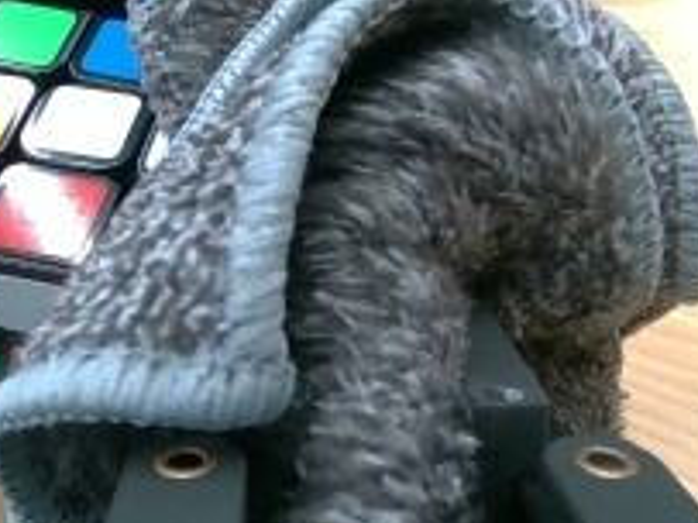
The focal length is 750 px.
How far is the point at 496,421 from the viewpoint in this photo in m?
0.077

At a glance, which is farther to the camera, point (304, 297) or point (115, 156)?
point (115, 156)

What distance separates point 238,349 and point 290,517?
1.6cm

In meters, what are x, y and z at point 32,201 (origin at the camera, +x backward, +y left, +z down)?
(-0.100, 0.044, -0.008)

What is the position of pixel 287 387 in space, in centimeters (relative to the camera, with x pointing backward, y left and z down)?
(-6.9, 0.6, 1.2)

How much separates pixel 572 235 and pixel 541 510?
4.8 centimetres

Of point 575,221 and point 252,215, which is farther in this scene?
point 575,221

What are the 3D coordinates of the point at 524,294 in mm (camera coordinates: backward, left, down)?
(-98, -22, 4)

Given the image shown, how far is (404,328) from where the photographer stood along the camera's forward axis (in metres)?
0.077

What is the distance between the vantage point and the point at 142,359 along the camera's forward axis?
0.220ft

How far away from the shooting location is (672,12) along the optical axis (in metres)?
0.407

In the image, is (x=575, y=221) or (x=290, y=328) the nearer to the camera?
(x=290, y=328)

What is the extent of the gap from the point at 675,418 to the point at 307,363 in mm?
182

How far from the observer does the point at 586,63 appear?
99 mm

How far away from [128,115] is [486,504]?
7.4 cm

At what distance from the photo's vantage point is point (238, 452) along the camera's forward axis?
0.069m

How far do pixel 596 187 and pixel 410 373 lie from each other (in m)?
0.049

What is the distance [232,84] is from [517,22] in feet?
0.105

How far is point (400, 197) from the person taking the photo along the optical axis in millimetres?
81

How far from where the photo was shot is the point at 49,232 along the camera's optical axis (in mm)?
98

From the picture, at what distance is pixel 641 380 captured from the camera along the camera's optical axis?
23.6 cm
